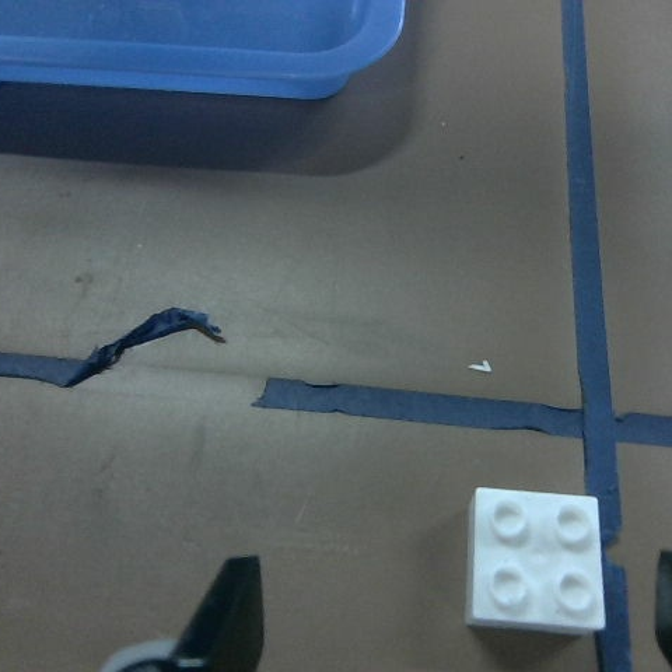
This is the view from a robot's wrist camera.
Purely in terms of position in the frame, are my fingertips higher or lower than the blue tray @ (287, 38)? Lower.
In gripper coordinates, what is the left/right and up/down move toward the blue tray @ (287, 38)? Left 2.5 inches; up 6.8 inches.
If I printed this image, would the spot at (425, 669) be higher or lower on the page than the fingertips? Lower.
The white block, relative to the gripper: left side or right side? Right.
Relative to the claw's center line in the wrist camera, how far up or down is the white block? Up 0.2 inches.
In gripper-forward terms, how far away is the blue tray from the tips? 5.6 inches.
